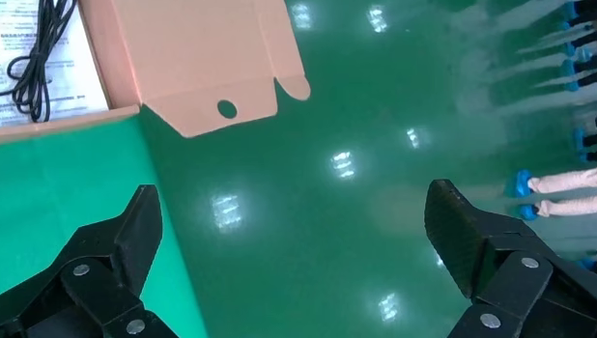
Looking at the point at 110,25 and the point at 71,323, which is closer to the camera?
the point at 71,323

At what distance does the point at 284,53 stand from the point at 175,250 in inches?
10.55

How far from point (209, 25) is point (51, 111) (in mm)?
180

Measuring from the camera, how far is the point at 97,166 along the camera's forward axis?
1.311ft

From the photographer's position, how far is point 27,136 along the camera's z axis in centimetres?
33.1

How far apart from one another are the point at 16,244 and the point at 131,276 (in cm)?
30.1

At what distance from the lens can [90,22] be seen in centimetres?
39.6

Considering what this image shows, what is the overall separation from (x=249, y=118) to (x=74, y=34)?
0.192 metres

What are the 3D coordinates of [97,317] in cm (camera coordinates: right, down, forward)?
(-4.1, 3.0, 8.2)

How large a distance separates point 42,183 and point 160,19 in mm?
190

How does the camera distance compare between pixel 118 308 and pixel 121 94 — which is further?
pixel 121 94

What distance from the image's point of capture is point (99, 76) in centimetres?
40.4

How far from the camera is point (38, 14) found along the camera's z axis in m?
0.372

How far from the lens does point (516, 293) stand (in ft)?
0.302

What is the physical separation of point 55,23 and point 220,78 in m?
0.162

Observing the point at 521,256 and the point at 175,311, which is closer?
the point at 521,256

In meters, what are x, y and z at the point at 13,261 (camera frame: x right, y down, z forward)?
(-0.242, 0.078, 0.336)

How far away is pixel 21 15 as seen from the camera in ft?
1.186

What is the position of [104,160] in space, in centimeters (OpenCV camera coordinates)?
(-19.3, -0.8, 40.6)

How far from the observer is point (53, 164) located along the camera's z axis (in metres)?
0.371

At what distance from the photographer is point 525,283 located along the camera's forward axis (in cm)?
9.5
